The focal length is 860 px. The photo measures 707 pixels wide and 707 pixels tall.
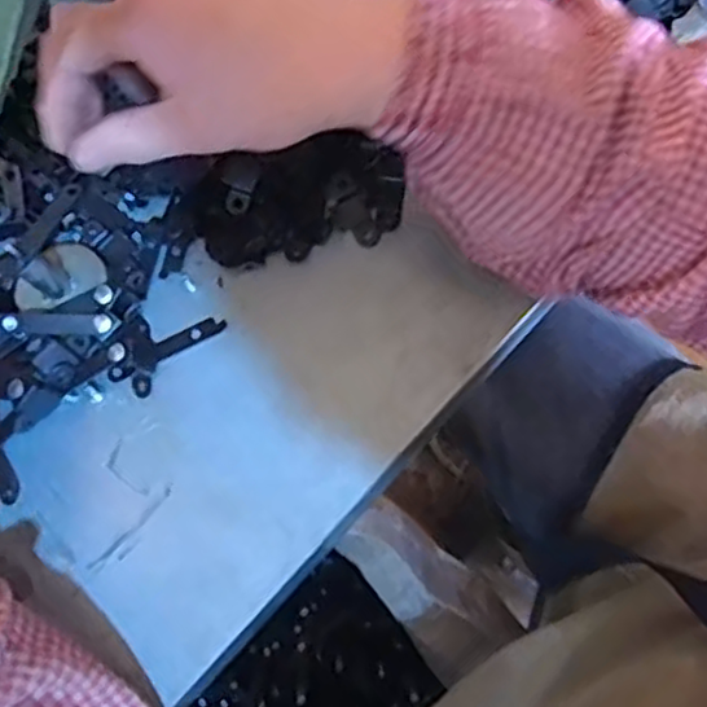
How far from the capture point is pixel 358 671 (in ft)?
2.22

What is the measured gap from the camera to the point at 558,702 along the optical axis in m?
0.49

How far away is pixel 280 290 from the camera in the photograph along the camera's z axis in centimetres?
37.3

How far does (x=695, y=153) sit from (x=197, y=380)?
0.22 m

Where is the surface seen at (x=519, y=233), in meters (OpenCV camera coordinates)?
(0.061, -0.045, 0.309)

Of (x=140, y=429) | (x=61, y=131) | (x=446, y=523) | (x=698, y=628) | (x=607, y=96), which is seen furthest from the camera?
(x=446, y=523)

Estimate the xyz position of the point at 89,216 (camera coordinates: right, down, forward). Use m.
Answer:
(-0.119, -0.063, 0.384)

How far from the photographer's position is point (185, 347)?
14.58 inches

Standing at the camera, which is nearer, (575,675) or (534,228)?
(534,228)

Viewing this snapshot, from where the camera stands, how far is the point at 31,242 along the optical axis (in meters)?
0.38

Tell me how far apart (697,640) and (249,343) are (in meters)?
0.26

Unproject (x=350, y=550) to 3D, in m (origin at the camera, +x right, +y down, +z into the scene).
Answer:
(-0.002, 0.140, 0.636)

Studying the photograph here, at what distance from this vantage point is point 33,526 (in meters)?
0.36

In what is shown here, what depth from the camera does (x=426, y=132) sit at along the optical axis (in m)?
0.29

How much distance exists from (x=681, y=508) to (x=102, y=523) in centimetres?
32.5

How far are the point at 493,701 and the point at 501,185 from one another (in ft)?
1.16

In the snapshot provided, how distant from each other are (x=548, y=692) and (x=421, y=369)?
244 mm

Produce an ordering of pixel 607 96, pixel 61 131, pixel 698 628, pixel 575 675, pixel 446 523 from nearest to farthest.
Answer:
pixel 607 96 → pixel 61 131 → pixel 698 628 → pixel 575 675 → pixel 446 523

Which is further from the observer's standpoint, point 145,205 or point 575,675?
point 575,675

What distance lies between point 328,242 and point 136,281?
8.5cm

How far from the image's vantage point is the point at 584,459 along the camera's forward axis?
0.54 meters

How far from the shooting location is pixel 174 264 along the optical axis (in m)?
0.38

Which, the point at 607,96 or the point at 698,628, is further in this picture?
the point at 698,628
